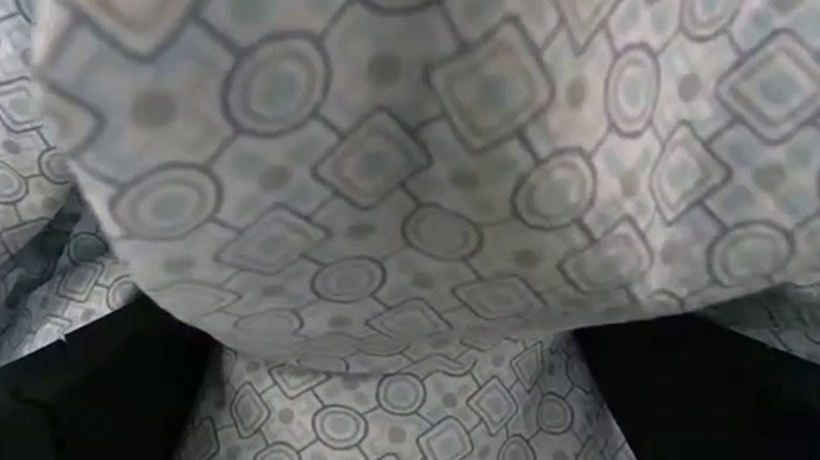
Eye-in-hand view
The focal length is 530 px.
The end-effector-frame vertical offset from the gripper line to the pale patterned cloth at [358, 130] comes out to 5 cm up.
